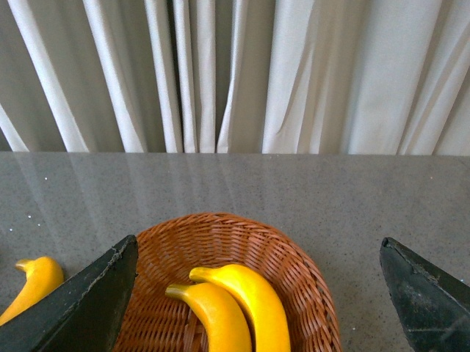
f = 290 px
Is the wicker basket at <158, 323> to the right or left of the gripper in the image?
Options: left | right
left
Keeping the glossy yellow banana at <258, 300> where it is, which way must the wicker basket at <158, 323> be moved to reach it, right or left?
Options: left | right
right
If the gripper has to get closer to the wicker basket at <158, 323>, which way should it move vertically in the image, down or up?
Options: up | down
down
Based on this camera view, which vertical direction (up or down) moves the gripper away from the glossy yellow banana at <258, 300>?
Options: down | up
up
